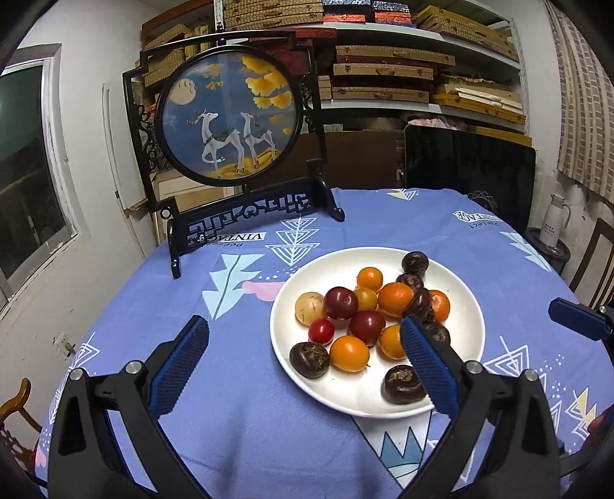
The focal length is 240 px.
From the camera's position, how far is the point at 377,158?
3.650ft

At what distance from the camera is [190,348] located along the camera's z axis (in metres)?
0.088

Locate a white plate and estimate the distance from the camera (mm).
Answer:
(466, 307), 240 mm

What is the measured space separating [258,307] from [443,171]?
45.95 inches

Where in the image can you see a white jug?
[554,225]

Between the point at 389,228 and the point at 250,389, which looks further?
the point at 389,228

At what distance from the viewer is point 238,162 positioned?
1.446 feet

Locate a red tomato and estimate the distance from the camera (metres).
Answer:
[321, 331], 0.238 metres

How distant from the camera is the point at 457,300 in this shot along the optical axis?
25.9 centimetres

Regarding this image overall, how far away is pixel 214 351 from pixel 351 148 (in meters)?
1.128

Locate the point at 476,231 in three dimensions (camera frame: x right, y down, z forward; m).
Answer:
(0.376, -0.046, 0.414)

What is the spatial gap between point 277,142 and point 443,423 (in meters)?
0.531

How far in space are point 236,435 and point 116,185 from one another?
4.655 feet

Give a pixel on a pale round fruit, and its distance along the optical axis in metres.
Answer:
(309, 303), 0.263 metres

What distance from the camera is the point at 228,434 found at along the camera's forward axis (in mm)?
168

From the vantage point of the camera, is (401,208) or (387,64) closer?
(401,208)

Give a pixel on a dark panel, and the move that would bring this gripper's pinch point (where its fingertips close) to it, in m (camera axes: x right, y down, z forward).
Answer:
(468, 165), offset (0.875, -0.497, 0.840)

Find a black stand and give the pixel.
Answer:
[230,123]

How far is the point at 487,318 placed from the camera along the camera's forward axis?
0.241 m

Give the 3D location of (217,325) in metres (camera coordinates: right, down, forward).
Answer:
(-0.117, 0.099, 0.295)

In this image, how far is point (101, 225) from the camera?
0.917 m

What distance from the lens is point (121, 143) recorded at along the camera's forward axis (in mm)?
961

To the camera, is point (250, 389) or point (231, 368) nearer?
point (250, 389)
